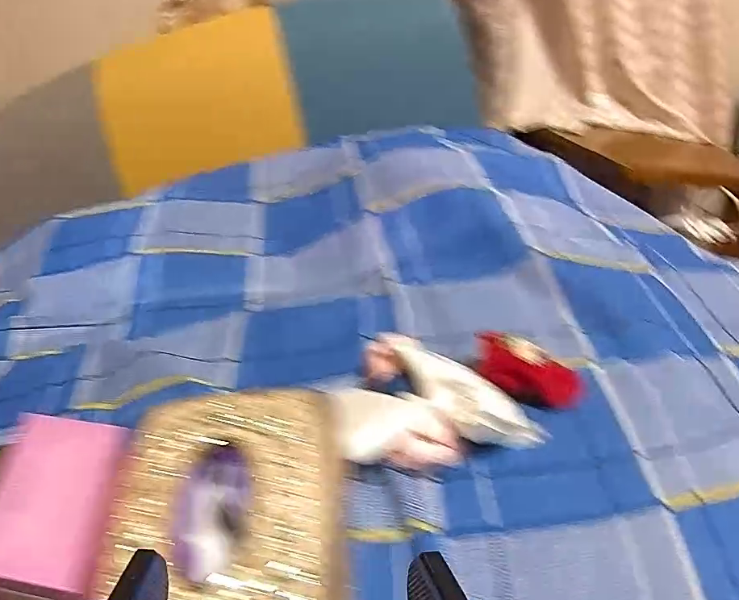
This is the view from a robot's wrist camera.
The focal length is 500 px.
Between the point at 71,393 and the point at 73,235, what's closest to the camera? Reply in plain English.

It looks like the point at 71,393 is nearer.

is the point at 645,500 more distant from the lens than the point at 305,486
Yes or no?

Yes.

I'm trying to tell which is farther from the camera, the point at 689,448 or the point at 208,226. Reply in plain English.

The point at 208,226 sits farther back.

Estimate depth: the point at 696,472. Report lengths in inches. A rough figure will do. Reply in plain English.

Maybe 12 in.

